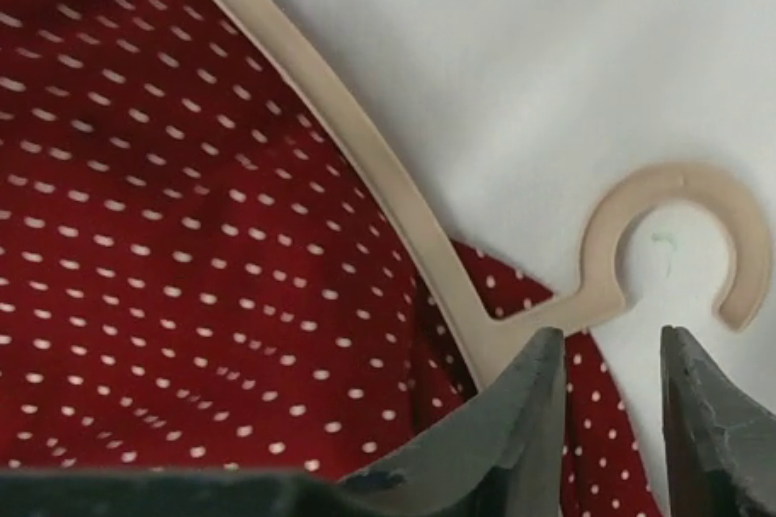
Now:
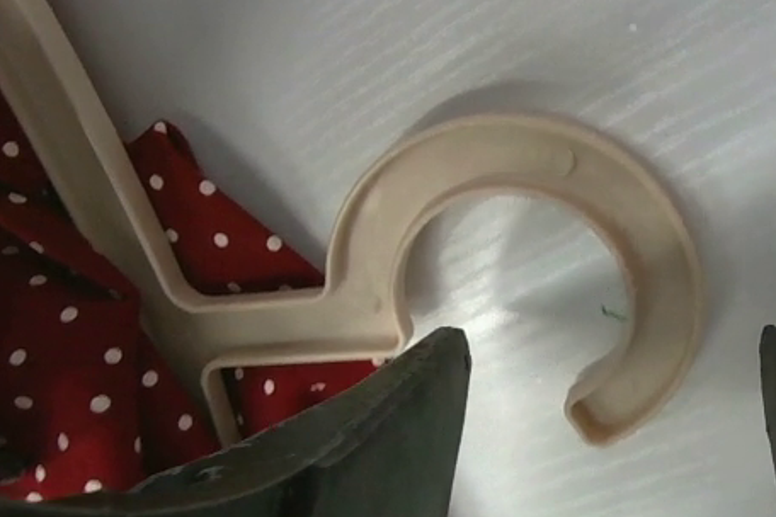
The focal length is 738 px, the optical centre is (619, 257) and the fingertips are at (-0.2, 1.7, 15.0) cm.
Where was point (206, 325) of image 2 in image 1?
[505, 331]
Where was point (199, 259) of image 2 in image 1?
[487, 296]
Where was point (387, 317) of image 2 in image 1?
[611, 294]
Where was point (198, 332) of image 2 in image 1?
[500, 336]
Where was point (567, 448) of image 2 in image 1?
[721, 343]
